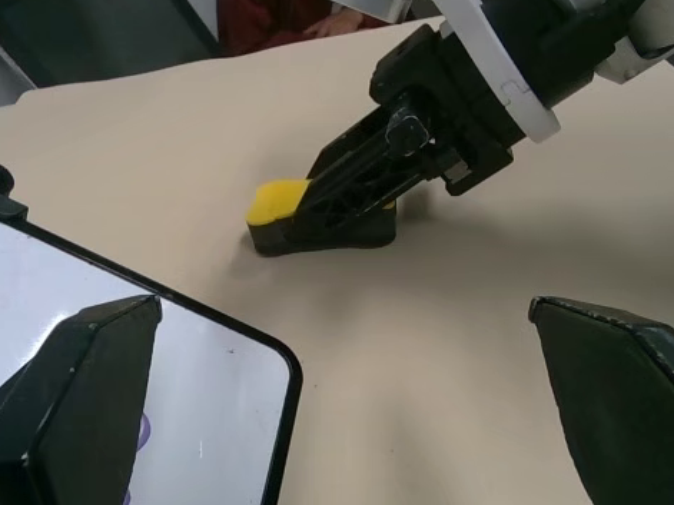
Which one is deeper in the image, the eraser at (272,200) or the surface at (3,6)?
The surface at (3,6)
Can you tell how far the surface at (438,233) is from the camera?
0.259 m
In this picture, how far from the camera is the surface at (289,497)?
0.162 m
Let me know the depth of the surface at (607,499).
0.080 m
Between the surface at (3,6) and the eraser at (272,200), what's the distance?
0.764 m
